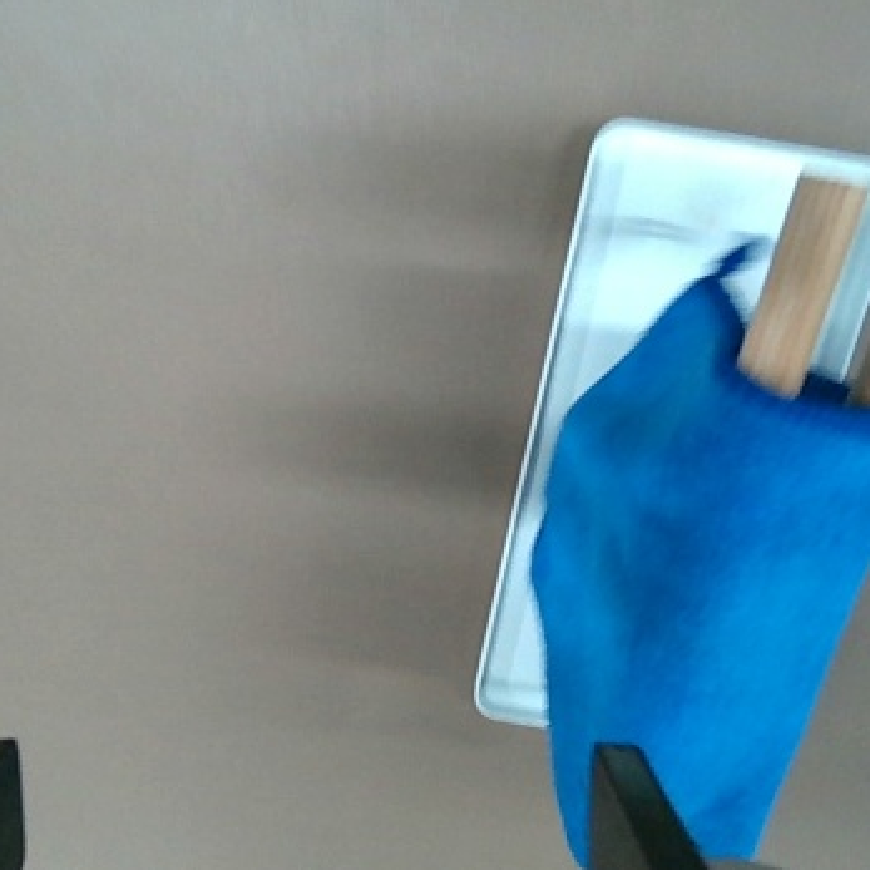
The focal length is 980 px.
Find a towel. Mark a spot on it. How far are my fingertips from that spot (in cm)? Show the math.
Where the fingertips would meet: pixel (305, 804), depth ≈ 16.4 cm
Towel: pixel (718, 512), depth ≈ 23.8 cm
Ahead = object depth - fingertip depth = 23.8 - 16.4 = 7.4 cm
Right of the fingertips ≈ 9.7 cm
Down from the fingertips ≈ -4.4 cm
Total distance = sqrt(ahead^2 + right^2 + down^2) = sqrt(7.4^2 + 9.7^2 + (-4.4)^2) = 13.0 cm
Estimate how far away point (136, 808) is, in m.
0.453
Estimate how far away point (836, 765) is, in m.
0.412
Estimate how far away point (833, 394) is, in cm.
24.9
